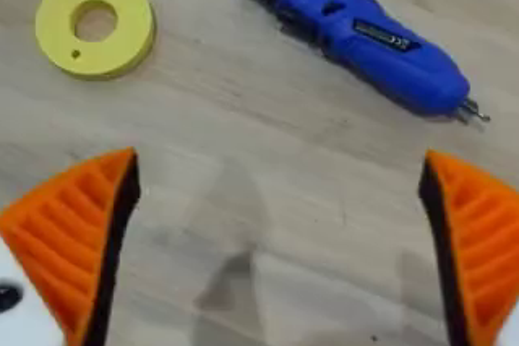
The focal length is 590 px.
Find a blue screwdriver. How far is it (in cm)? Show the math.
Location: (338, 18)
Endpoints: (343, 64), (381, 5)
Apparent size = sqrt((381 - 343)**2 + (64 - 5)**2) = 70 px
Physical size ~ 5.1 cm
Depth = focal length * physical size / apparent size = 590 * 5.1 / 70 = 43.0 cm
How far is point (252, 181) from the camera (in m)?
0.43
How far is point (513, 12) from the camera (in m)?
0.47
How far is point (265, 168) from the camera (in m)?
0.44
